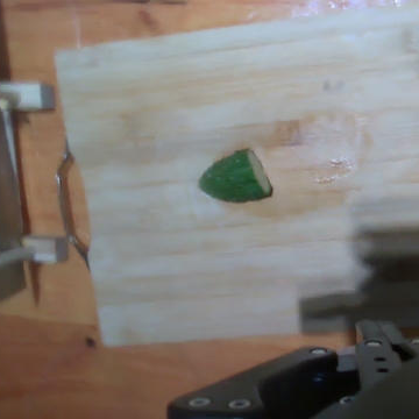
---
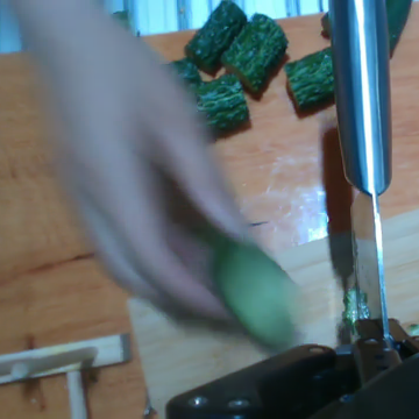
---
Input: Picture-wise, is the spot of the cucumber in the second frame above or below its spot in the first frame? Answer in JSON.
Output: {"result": "above"}
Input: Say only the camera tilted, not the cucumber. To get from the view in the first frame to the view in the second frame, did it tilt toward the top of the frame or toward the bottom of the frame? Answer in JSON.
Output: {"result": "toward the bottom of the frame"}
